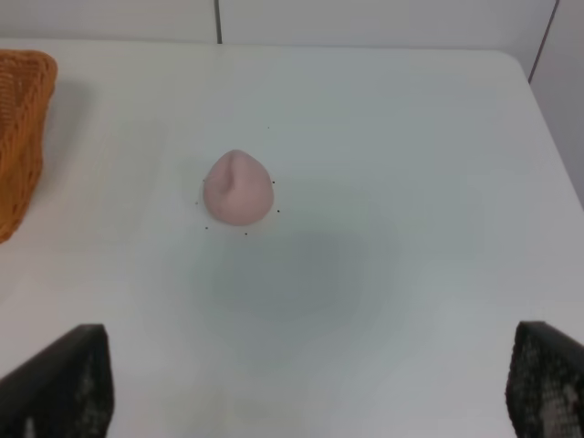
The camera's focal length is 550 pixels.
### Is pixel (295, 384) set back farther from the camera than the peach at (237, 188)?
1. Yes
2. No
2.

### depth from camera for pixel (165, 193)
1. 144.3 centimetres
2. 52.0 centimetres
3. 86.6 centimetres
2.

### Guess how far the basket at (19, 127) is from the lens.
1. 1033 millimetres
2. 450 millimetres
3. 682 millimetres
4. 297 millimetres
2.

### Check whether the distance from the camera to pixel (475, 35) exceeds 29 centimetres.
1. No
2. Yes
2.

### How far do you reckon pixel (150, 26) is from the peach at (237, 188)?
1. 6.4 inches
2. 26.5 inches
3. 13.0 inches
3.

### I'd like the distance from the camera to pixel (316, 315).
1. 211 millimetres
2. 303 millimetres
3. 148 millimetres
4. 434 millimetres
4.

